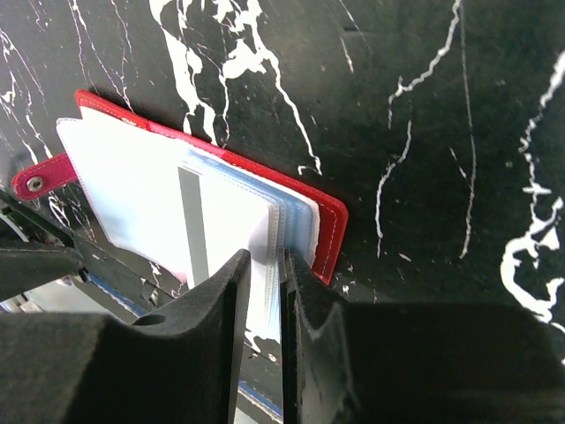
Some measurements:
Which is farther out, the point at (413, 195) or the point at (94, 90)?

The point at (94, 90)

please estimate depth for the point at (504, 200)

9.6 cm

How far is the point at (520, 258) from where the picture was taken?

10.2 cm

